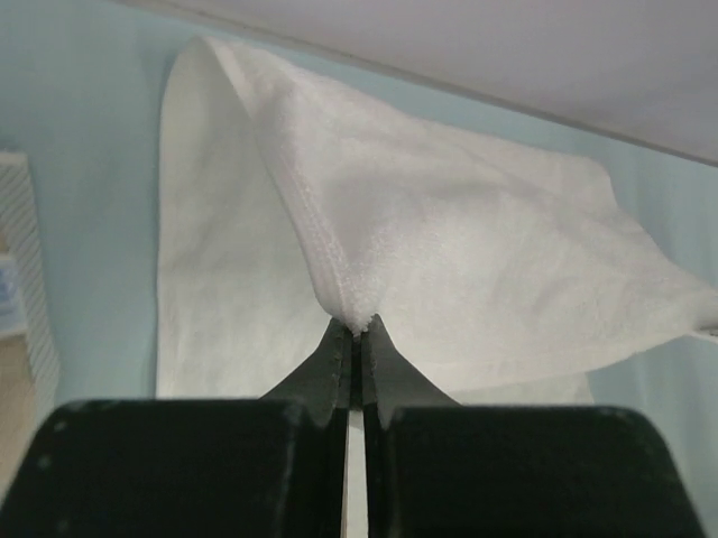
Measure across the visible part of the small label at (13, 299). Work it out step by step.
Physical span ≈ 3.1 cm
Edge pixels: (13, 259), (13, 334)
Span in pixels = 334 - 259 = 75 px
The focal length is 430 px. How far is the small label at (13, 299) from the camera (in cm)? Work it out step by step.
Distance = focal length × physical span / span in pixels = 430 × 3.1 / 75 = 17.8 cm
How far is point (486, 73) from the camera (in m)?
0.34
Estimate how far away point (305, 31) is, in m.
0.28
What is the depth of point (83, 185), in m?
0.21
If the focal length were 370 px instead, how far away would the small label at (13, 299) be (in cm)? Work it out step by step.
Distance = focal length × physical span / span in pixels = 370 × 3.1 / 75 = 15.3 cm
